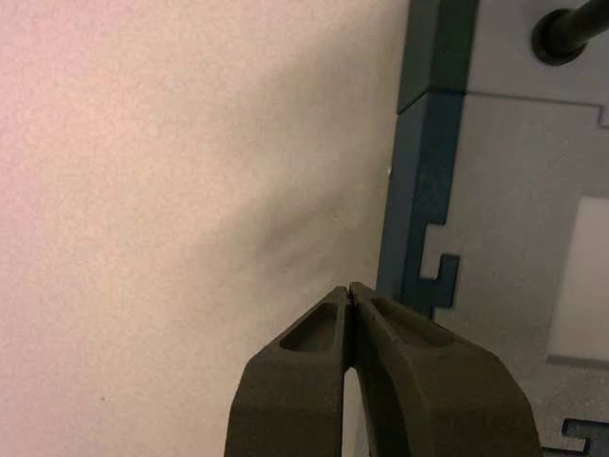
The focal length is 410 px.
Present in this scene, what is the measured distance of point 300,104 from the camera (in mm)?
187

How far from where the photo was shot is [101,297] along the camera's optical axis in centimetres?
21.2

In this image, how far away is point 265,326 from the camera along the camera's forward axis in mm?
208

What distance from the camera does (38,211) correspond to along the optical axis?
20.6 cm

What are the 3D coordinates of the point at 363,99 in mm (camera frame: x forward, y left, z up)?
(184, -27, 58)

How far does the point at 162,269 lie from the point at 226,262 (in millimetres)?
33

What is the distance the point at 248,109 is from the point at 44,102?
96 millimetres

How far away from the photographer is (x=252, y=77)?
186 mm

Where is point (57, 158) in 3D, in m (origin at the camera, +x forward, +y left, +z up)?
(0.200, 0.117, 0.033)

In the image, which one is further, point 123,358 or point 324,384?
point 123,358

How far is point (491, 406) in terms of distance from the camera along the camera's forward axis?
69mm

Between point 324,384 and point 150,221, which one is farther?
point 150,221

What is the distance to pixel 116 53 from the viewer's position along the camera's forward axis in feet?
0.620

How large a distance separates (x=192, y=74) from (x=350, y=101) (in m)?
0.072

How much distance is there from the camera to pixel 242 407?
7.1 centimetres

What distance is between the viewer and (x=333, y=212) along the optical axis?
19.5cm

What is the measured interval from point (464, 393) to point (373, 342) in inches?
1.42

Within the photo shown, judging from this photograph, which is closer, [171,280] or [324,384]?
[324,384]

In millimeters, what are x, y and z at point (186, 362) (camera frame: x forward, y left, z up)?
(215, 61, -69)

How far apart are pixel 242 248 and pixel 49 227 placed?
0.096 metres

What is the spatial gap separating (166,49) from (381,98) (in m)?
0.098
